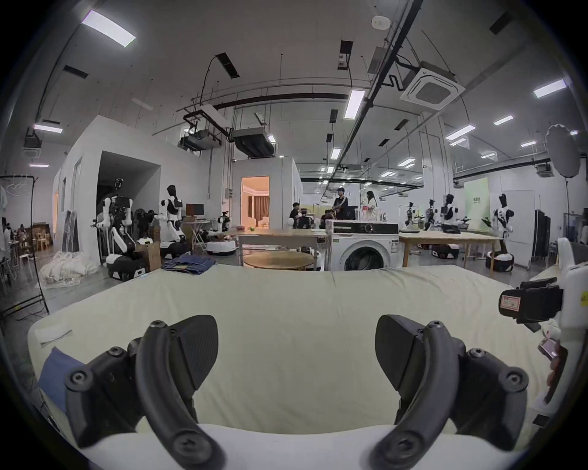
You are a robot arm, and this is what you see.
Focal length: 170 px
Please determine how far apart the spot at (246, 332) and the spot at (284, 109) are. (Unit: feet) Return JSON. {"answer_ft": 24.5}
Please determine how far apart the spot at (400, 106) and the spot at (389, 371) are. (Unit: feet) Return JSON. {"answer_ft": 25.4}
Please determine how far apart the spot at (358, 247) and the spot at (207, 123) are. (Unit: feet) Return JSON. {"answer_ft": 19.9}
